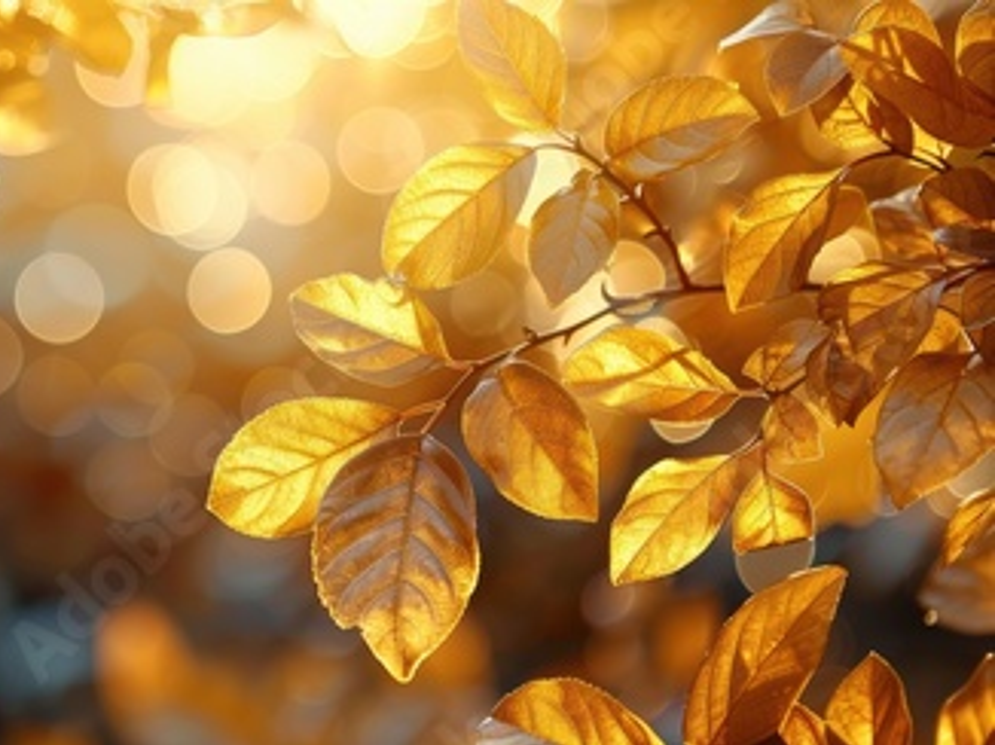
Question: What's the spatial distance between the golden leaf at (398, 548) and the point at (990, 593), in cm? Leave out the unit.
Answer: 16.9

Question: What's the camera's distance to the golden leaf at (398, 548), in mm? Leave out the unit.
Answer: 652

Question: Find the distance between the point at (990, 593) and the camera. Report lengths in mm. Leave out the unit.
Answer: 688

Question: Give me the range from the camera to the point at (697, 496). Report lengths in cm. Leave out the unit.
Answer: 68.7

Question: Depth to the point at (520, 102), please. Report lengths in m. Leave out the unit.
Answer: 0.670

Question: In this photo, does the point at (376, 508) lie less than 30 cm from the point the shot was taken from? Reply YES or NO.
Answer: NO

